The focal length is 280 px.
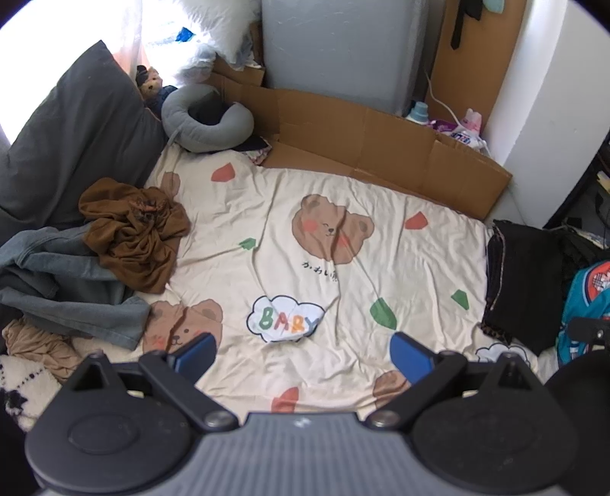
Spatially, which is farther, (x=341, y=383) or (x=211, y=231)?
(x=211, y=231)

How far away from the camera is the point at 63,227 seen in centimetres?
51.5

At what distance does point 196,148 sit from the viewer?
0.720 m

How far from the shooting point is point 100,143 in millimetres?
535

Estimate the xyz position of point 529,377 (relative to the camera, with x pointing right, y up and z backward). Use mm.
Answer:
(76, -37, -66)

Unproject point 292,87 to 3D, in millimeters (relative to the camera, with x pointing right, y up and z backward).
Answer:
(-32, 557, -738)

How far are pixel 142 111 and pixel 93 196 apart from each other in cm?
30.5

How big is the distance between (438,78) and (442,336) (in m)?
0.821

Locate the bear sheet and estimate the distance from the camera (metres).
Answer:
[305,244], 0.662 metres

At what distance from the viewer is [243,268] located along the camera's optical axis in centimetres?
63.1

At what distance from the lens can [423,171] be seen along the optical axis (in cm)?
72.1

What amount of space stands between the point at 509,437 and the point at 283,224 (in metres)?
0.674

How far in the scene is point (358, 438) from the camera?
52 millimetres

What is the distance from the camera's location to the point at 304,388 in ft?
1.613

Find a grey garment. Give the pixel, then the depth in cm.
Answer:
[65,283], 46.0 cm

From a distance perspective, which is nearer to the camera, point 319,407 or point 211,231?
point 319,407

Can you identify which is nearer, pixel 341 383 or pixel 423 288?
pixel 341 383

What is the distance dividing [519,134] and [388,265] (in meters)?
0.491

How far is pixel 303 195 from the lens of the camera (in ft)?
2.449
